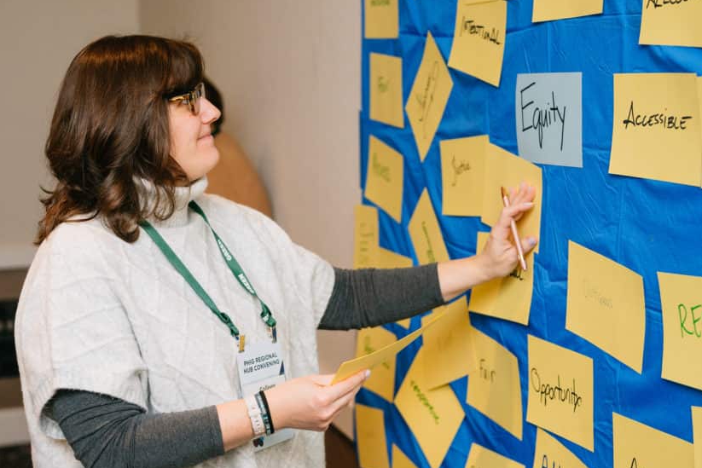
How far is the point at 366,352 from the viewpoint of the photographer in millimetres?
1967

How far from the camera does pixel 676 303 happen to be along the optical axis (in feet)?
3.59

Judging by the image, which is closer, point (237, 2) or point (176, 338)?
point (176, 338)

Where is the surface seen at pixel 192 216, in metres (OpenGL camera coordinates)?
(-0.25, 0.03, -1.49)

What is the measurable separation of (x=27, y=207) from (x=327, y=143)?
2.29 meters

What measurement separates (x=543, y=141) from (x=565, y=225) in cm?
12

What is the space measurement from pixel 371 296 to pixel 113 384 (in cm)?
52

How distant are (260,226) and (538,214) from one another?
1.58 ft

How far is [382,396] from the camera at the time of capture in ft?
6.27

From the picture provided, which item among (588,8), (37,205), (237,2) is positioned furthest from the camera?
(37,205)

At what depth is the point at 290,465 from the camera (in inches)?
58.4

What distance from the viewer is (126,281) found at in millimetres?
1338

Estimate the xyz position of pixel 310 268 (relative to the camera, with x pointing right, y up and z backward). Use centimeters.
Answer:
(-7, -6, -159)

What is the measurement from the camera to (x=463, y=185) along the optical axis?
5.07 feet

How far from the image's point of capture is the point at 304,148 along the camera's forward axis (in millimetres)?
2298

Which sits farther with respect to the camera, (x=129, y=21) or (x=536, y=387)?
(x=129, y=21)

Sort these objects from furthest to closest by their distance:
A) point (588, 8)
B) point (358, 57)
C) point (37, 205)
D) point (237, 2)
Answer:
point (37, 205), point (237, 2), point (358, 57), point (588, 8)

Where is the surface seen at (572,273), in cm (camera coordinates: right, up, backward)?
(30, -5, -128)

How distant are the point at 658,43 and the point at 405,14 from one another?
684 mm

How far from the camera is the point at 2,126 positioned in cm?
394

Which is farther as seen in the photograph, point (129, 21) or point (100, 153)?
point (129, 21)

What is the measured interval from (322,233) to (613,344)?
3.60 feet

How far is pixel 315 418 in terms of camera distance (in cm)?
128
